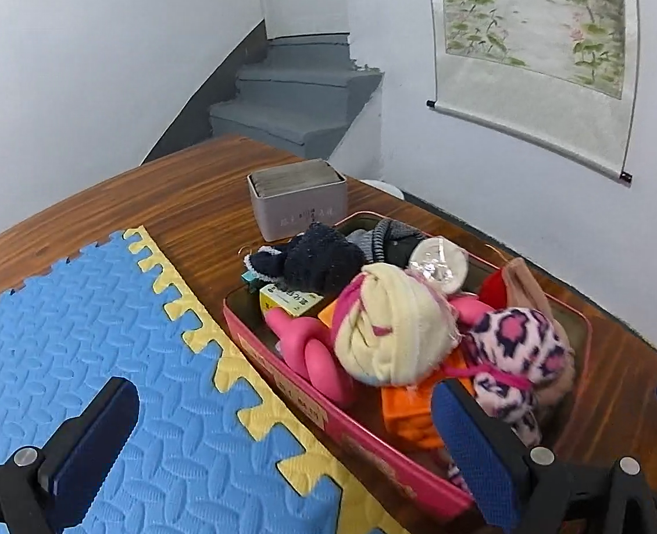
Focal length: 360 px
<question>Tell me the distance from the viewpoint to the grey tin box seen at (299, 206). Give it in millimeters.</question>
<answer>407 mm.</answer>
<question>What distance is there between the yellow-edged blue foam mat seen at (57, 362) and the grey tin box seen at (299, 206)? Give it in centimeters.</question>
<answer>30.6 cm.</answer>
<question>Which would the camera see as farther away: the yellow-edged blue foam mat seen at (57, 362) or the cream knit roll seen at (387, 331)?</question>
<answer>The yellow-edged blue foam mat.</answer>
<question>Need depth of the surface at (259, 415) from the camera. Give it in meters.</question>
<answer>0.219 m.</answer>
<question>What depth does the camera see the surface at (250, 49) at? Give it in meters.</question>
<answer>1.829 m.</answer>
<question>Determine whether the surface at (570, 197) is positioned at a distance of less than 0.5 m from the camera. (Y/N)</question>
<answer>N.</answer>
